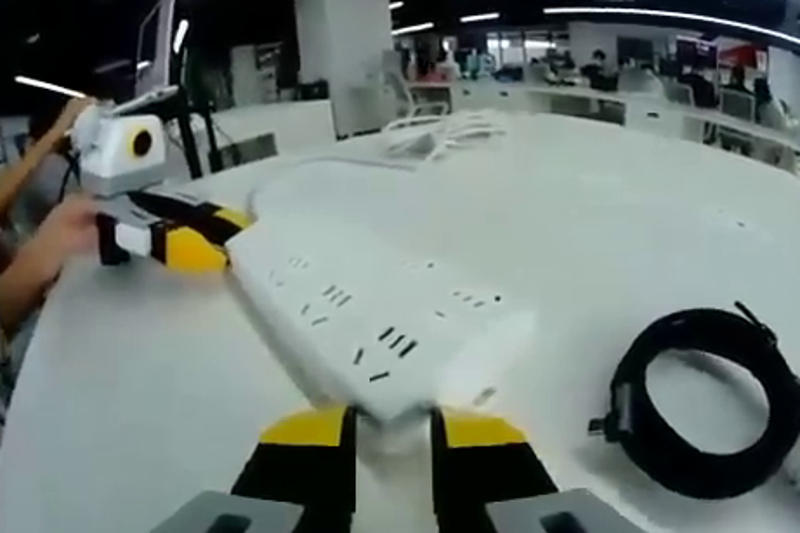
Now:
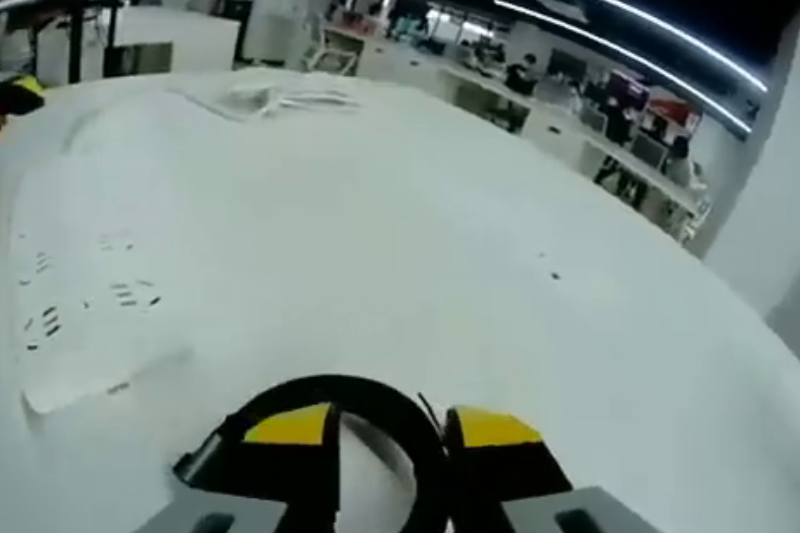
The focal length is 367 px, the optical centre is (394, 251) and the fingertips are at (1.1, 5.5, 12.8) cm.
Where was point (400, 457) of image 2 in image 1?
[739, 376]
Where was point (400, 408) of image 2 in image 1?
[735, 329]
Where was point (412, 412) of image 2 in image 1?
[745, 328]
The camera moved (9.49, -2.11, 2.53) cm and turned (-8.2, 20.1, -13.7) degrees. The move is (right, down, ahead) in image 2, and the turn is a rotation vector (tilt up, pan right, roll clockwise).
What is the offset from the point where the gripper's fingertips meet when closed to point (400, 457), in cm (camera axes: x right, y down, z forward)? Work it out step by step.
In image 1: (739, 376)
Lens distortion: too large to triangulate
Estimated depth: about 14.9 cm
Right of the camera: about 0.3 cm
Down from the camera: about 9.4 cm
Offset = (right, down, depth) - fingertips = (0.3, 9.4, 14.9) - (1.1, 5.5, 12.8) = (-0.8, 3.9, 2.1) cm
If I closed now, would that point be between the fingertips? no
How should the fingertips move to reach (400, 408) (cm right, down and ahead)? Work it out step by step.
In image 1: (735, 329)
Lens distortion: too large to triangulate
Estimated depth: about 14.5 cm
Right of the camera: about 0.2 cm
Down from the camera: about 6.6 cm
Offset = (right, down, depth) - fingertips = (0.2, 6.6, 14.5) - (1.1, 5.5, 12.8) = (-0.9, 1.1, 1.7) cm
If I closed now, would that point be between the fingertips? no
